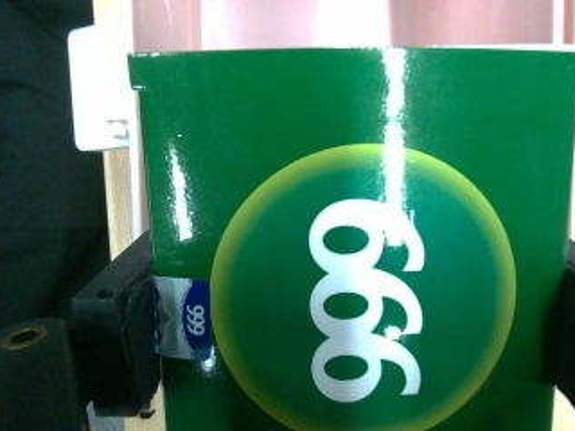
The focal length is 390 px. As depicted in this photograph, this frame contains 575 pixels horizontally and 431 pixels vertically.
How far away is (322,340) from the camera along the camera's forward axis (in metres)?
0.071

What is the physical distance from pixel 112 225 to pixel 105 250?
0.057m

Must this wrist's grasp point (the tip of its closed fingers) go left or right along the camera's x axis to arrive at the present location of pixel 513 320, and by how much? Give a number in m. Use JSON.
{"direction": "right", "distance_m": 0.026}

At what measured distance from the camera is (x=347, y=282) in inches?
2.71

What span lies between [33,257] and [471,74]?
0.294 metres

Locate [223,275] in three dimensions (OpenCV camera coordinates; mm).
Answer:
(-11, 11, 70)

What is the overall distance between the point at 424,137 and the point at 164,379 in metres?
0.065

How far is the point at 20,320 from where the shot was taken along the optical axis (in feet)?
0.944

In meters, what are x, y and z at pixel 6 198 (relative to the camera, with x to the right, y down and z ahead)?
(-0.181, -0.011, 0.263)

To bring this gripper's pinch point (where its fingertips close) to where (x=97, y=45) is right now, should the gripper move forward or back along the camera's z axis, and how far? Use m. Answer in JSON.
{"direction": "forward", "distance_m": 0.039}

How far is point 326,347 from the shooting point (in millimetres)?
71

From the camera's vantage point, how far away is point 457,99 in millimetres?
62

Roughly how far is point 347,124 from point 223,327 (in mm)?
42

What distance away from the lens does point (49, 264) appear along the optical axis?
0.903 ft

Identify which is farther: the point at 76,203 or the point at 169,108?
the point at 76,203

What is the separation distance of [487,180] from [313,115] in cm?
3.2

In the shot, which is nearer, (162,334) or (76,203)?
(162,334)

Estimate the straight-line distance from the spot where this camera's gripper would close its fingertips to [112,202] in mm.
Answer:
195

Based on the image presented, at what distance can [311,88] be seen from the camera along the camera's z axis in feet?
0.209

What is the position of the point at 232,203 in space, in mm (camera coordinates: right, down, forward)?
(-9, -2, 68)

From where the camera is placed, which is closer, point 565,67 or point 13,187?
point 565,67

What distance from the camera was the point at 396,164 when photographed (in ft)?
0.212

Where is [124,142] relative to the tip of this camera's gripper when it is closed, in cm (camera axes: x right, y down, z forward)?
(-7.5, -3.3, 3.5)

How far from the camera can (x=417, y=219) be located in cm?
6.6
